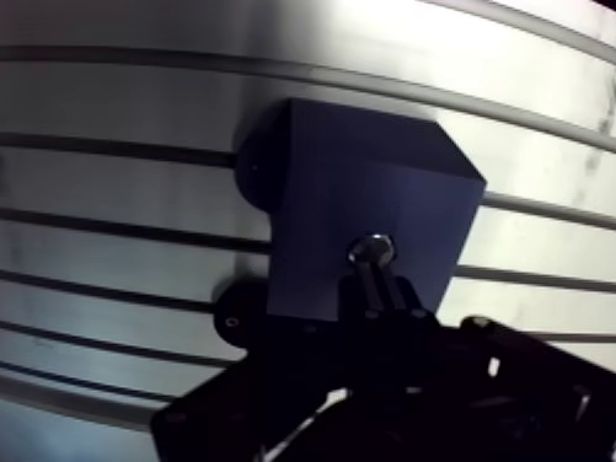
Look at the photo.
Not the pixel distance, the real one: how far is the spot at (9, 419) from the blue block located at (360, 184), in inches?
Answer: Best guess: 15 inches.
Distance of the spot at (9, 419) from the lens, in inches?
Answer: Maybe 13 inches.
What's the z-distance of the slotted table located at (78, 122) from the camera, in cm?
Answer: Approximately 22 centimeters.
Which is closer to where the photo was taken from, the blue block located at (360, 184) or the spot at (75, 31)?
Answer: The blue block located at (360, 184) is the nearer one.
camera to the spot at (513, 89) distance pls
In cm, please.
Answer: It's roughly 22 centimeters from the lens.
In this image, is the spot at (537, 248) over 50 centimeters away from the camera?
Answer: no
